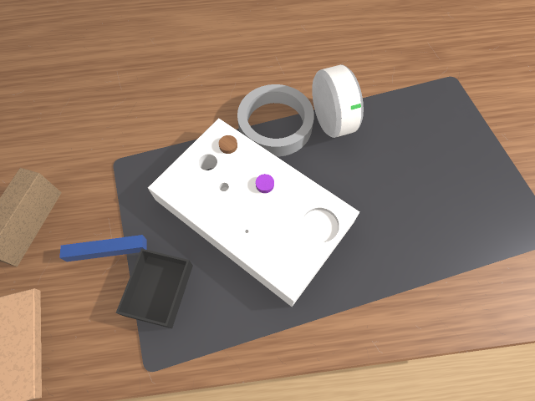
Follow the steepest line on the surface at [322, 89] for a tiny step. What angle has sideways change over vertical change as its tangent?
0°
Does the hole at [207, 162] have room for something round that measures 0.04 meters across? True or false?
false
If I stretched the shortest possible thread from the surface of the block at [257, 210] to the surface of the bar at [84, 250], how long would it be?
0.04 meters
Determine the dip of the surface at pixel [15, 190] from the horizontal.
0°
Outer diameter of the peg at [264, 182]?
0.02 meters
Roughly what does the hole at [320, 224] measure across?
0.04 meters
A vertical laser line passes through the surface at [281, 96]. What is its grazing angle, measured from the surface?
1°
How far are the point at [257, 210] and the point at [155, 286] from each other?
0.14 meters
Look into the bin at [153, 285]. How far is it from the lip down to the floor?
0.02 meters
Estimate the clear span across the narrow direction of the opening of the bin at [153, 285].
0.05 meters
